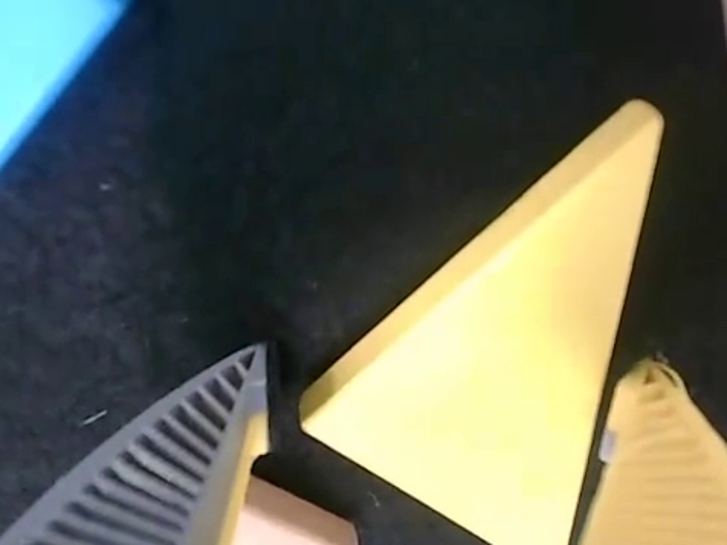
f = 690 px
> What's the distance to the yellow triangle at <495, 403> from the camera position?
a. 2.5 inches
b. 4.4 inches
b. 4.4 inches
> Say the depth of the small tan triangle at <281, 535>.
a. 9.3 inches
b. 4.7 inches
b. 4.7 inches
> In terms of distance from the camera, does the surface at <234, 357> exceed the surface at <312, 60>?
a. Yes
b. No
a. Yes
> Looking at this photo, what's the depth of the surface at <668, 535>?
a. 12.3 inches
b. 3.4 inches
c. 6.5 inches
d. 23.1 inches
b. 3.4 inches
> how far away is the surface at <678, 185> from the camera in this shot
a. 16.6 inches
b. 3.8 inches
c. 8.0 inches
b. 3.8 inches
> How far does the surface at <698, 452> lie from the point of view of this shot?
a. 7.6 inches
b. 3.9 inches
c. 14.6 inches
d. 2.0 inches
b. 3.9 inches
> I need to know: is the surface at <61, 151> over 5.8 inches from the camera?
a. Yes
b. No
b. No
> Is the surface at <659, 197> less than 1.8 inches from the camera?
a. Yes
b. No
b. No
